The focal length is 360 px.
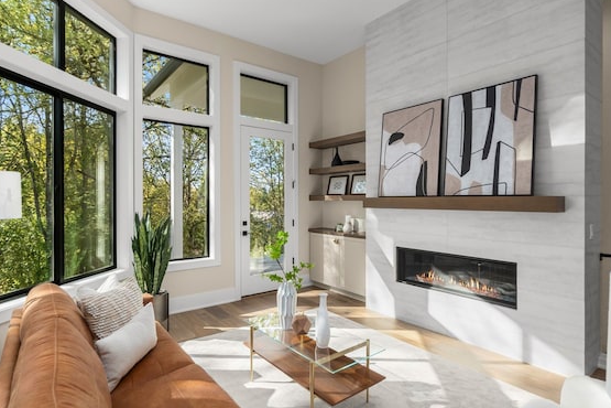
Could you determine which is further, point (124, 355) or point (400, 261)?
point (400, 261)

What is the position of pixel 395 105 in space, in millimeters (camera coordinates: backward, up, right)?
(-3849, 1062, 972)

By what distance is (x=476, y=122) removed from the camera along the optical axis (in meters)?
3.10

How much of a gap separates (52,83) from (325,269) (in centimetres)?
370

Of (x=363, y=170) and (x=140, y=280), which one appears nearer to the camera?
(x=140, y=280)

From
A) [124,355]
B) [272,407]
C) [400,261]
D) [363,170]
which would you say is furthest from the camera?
[363,170]

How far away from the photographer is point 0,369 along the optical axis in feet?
3.89

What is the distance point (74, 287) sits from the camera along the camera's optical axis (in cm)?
298

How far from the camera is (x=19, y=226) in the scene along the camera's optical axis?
259 cm

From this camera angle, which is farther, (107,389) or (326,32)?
(326,32)

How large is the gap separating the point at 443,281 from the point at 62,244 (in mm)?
3451

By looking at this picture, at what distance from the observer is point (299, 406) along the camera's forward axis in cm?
221

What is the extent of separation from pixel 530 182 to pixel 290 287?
199cm

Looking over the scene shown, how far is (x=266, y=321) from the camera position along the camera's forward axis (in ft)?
8.45

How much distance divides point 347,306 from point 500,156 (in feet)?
7.85

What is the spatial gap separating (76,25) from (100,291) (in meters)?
2.51

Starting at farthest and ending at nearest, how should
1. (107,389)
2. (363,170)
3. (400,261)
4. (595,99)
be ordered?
(363,170)
(400,261)
(595,99)
(107,389)

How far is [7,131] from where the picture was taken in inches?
99.0

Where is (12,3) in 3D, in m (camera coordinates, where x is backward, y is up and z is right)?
(-2.53, 1.44, -2.11)

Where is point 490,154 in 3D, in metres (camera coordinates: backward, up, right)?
(-2.98, 0.41, 1.54)

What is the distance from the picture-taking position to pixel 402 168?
12.1 feet

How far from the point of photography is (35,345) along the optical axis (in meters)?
1.17

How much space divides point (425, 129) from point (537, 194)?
1.15 m
